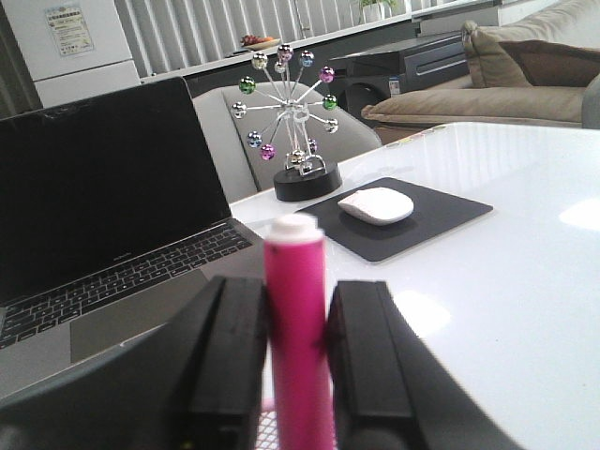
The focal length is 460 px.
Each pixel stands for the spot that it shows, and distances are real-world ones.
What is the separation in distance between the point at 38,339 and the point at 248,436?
45.2cm

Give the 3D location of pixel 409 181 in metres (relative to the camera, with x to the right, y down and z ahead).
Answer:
(0.154, -0.032, 0.653)

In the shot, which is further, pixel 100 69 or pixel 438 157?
pixel 100 69

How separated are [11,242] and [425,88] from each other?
5.289 ft

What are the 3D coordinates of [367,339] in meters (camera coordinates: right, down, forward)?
(0.013, 0.026, 0.089)

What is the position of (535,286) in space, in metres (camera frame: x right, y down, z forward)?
(0.187, 0.065, 0.368)

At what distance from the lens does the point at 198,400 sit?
0.075 metres

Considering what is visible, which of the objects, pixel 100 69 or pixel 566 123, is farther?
pixel 100 69

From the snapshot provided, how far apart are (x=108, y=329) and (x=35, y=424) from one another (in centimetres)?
41.1

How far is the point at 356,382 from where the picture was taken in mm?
77

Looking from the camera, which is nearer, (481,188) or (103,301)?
(103,301)

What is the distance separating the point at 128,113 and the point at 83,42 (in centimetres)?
245.3

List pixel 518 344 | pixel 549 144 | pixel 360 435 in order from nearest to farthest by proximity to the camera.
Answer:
pixel 360 435 → pixel 518 344 → pixel 549 144

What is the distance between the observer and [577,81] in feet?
3.902

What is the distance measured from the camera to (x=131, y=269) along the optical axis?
55.1 cm

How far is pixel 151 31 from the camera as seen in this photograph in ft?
11.289

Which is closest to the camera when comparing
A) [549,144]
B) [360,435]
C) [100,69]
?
[360,435]

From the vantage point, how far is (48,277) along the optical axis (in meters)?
0.559

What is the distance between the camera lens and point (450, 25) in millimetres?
2228

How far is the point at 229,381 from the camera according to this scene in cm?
7.9

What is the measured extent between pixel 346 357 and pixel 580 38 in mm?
2052

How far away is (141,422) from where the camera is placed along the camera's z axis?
62 millimetres

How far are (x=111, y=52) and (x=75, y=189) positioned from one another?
97.31 inches
